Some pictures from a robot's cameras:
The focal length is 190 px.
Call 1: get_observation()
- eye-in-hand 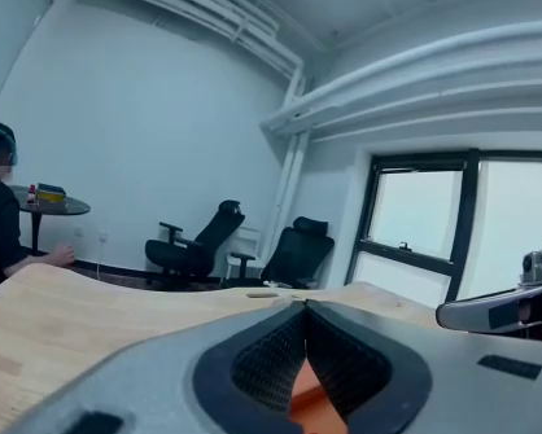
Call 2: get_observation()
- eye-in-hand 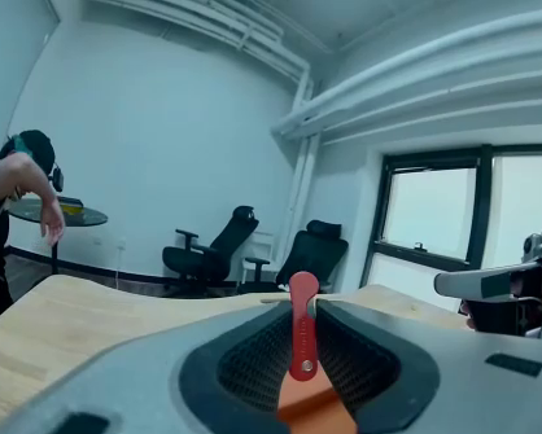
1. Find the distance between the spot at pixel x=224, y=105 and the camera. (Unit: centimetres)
200 centimeters.
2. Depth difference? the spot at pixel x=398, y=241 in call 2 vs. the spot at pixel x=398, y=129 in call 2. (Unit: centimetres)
20 centimeters.
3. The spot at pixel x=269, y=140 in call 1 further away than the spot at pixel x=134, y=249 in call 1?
Yes.
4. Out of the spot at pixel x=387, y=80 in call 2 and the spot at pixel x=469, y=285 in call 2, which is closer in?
The spot at pixel x=469, y=285 in call 2.
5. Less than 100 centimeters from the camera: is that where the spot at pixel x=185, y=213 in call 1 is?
No.
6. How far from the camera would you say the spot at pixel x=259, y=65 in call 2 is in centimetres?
212 centimeters.
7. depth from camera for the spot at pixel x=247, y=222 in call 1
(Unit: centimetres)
233 centimeters.
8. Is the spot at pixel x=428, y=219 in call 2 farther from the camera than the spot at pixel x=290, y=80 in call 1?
No.
